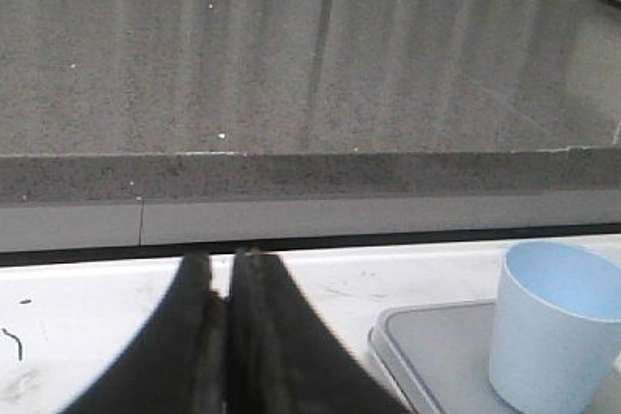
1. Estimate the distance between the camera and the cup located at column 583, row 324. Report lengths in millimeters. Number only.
398
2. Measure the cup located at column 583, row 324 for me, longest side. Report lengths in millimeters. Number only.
101
